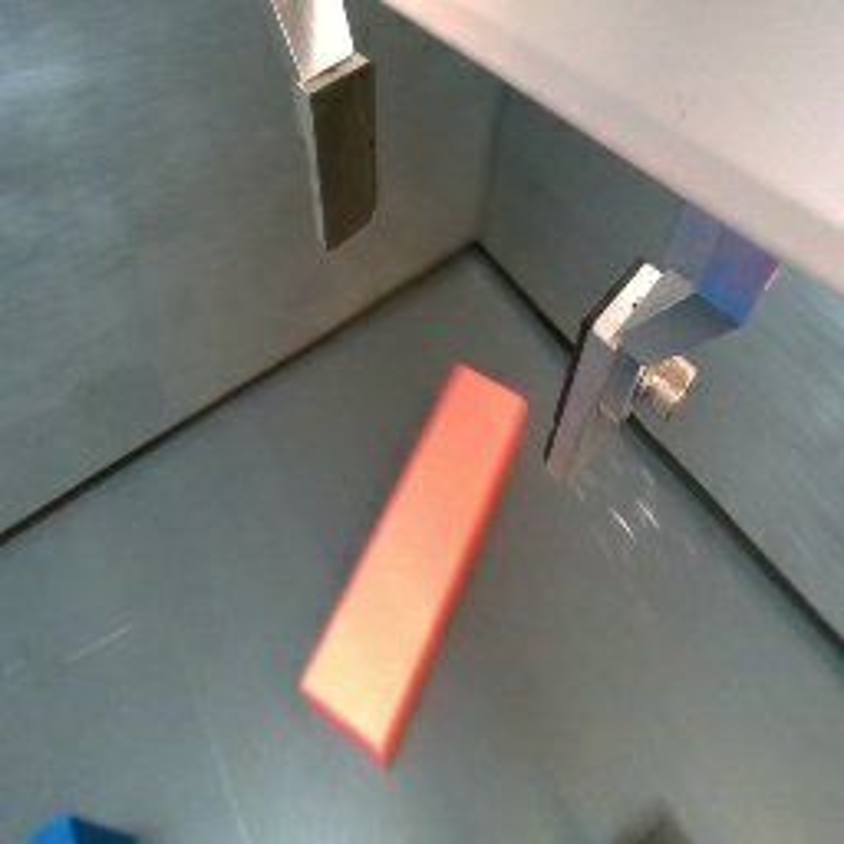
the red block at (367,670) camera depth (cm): 21.1
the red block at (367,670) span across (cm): 4.2
